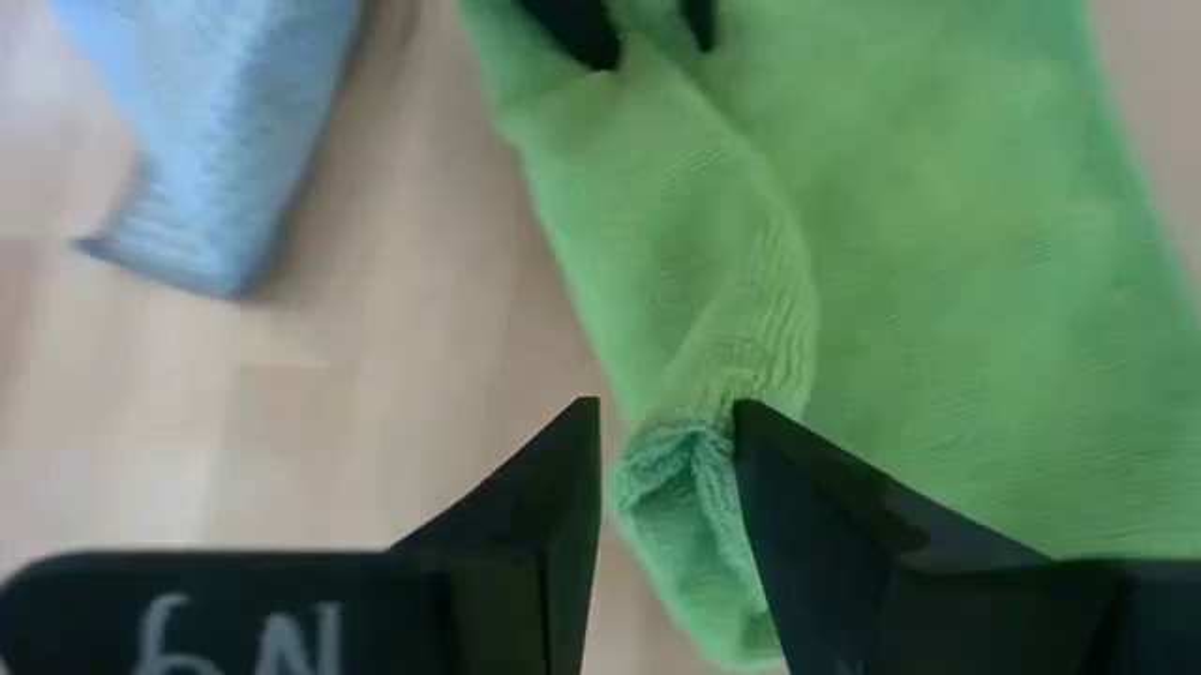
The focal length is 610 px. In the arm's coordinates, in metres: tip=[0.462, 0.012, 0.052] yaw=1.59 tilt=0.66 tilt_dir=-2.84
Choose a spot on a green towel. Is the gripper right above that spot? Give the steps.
Green towel: at (852, 227)
Going straight down, the gripper lands at: (658, 443)
Error right in the image ~ 0.047 m
Error up in the image ~ 0.061 m
Image right, in the arm's axes = (cos(yaw), sin(yaw)) = (cos(1.59), sin(1.59)) = (-0.019, 1.000)
Image up, in the arm's axes = (-sin(yaw), cos(yaw)) = (-1.000, -0.019)
Move = error right * image right + error up * image up = 0.047 * (-0.019, 1.000) + 0.061 * (-1.000, -0.019) = (-0.062, 0.046) m
Target = tip + move = (0.462, 0.012) + (-0.062, 0.046) = (0.400, 0.058) m
Distance to move = sqrt((-0.062)**2 + 0.046**2) = 0.077 m
Lined up (within 0.02 m)? 0.077 >= 0.02, so no
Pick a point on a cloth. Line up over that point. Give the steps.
Cloth: at (218, 68)
Going straight down, the gripper lands at: (658, 443)
Error right in the image ~ -0.144 m
Error up in the image ~ 0.125 m
Image right, in the arm's axes = (cos(yaw), sin(yaw)) = (cos(1.59), sin(1.59)) = (-0.019, 1.000)
Image up, in the arm's axes = (-sin(yaw), cos(yaw)) = (-1.000, -0.019)
Move = error right * image right + error up * image up = -0.144 * (-0.019, 1.000) + 0.125 * (-1.000, -0.019) = (-0.122, -0.146) m
Target = tip + move = (0.462, 0.012) + (-0.122, -0.146) = (0.340, -0.134) m
Distance to move = sqrt((-0.122)**2 + (-0.146)**2) = 0.190 m
Lined up before moving (within 0.02 m)? 0.190 >= 0.02, so no
